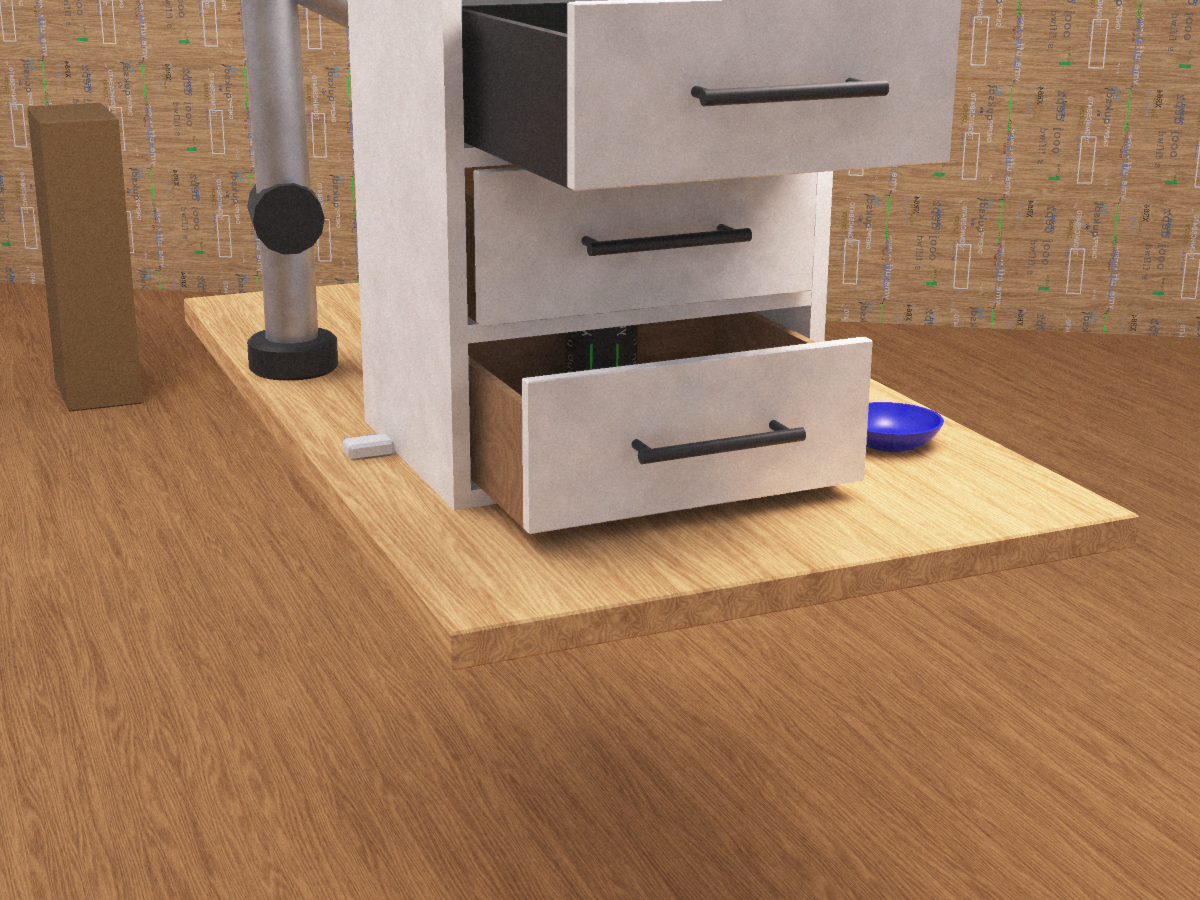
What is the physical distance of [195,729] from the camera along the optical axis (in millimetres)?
2368

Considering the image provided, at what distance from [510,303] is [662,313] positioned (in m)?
0.144

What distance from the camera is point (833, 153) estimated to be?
123.3 cm

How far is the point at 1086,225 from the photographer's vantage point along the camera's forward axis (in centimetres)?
426.2

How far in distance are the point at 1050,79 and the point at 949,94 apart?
3088mm

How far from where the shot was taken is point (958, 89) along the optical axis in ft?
13.790

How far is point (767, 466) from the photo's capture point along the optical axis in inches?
55.13

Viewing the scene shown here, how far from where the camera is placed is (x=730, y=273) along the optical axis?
1.445 meters

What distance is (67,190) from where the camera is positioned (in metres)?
3.543

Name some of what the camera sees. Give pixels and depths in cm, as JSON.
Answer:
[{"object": "charger", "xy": [368, 446], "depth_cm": 153.2}]

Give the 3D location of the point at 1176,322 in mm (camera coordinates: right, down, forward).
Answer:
(1443, -319, 4305)

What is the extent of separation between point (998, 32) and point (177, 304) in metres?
2.209

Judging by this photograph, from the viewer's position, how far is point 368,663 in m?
2.563

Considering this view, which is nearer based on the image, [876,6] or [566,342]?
[876,6]

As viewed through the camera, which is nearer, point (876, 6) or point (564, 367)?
point (876, 6)

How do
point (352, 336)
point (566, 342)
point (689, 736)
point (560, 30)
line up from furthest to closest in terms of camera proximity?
point (689, 736)
point (352, 336)
point (566, 342)
point (560, 30)

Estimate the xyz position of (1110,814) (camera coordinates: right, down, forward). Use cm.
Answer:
(64.6, 46.1, 217.5)

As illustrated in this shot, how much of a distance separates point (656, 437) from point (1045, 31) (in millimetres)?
3125
